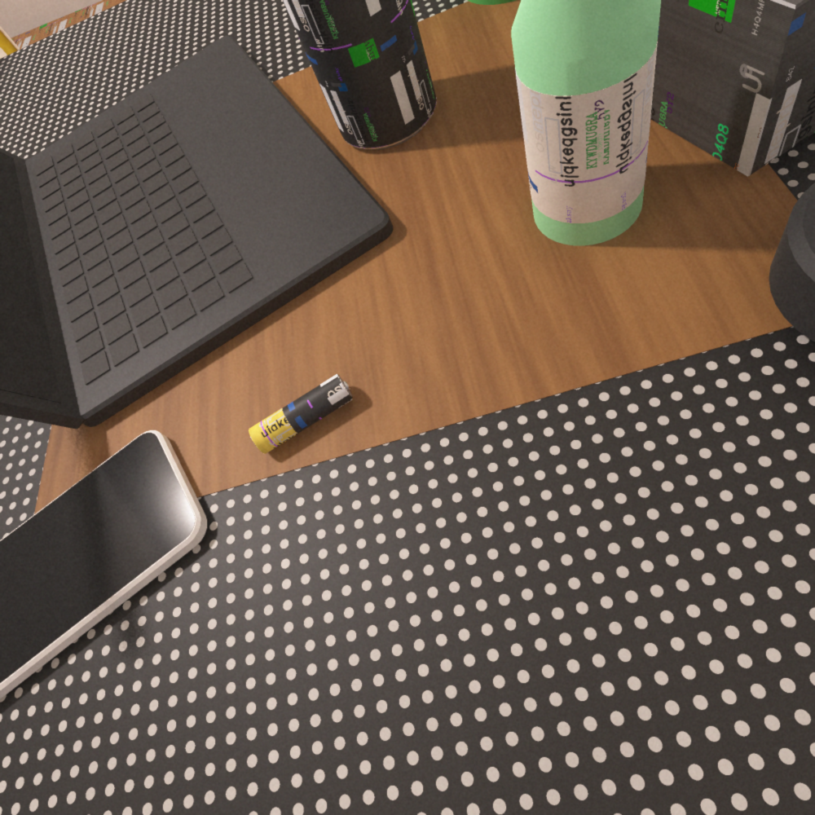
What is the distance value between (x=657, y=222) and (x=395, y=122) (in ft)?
0.547

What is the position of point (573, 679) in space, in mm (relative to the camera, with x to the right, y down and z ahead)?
(57, 93, 193)

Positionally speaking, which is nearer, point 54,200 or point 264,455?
point 264,455

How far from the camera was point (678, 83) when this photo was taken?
0.272 metres

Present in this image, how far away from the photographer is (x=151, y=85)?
18.37 inches

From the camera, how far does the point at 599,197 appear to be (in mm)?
251

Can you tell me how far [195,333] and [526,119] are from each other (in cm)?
20.0

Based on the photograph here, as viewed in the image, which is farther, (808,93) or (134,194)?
(134,194)

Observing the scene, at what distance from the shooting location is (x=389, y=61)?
12.23 inches

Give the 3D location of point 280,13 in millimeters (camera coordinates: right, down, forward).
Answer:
(-110, -343, 489)

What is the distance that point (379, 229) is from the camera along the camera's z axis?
30.9cm

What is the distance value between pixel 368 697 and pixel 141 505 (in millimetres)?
142

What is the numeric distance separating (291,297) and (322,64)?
0.430 ft

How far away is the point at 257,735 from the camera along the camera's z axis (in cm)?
21.3

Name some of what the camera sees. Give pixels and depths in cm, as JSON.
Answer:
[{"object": "laptop", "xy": [165, 236], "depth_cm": 36.1}]

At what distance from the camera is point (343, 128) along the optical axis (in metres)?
0.353

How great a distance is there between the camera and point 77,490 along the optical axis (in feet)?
0.937

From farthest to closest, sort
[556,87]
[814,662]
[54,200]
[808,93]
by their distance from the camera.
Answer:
1. [54,200]
2. [808,93]
3. [556,87]
4. [814,662]
